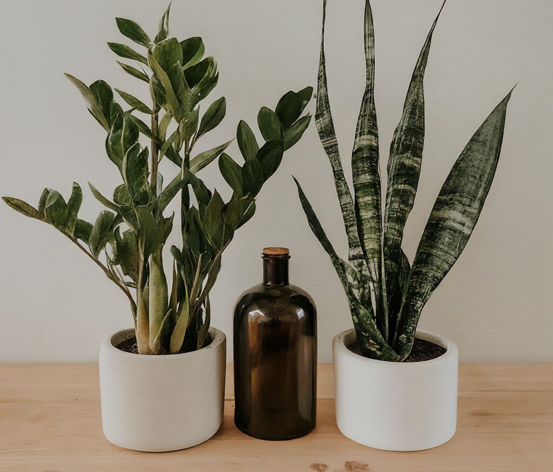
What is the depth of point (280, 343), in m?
0.633
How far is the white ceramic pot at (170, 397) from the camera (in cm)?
59.6
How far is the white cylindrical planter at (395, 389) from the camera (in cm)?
59.7
